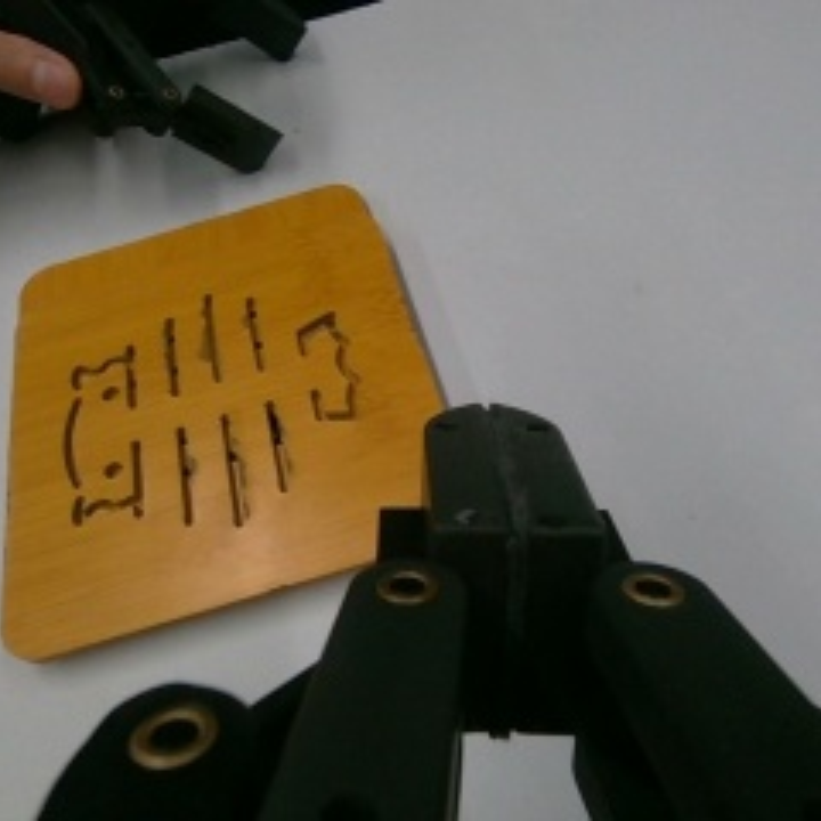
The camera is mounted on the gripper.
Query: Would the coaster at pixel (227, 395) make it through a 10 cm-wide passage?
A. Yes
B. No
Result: B
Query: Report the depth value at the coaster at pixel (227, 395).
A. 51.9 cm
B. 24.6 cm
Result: B
